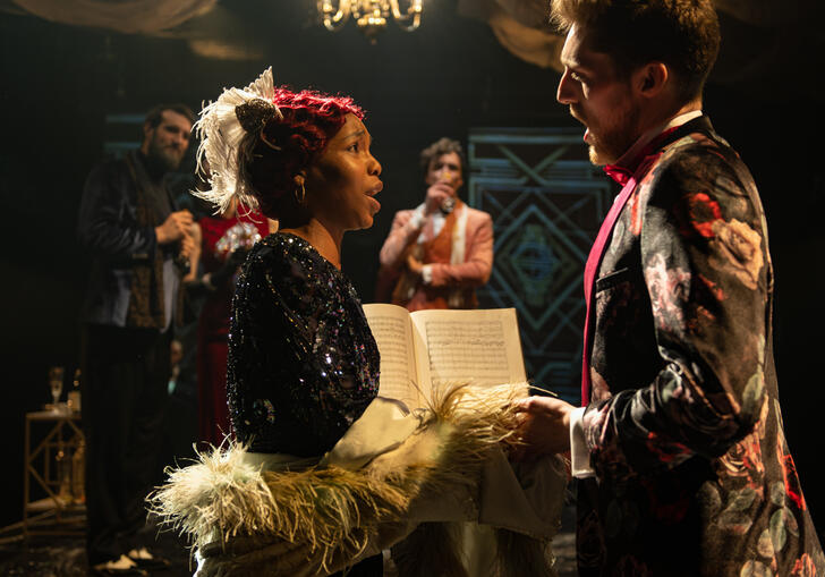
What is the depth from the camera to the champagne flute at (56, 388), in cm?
514.8
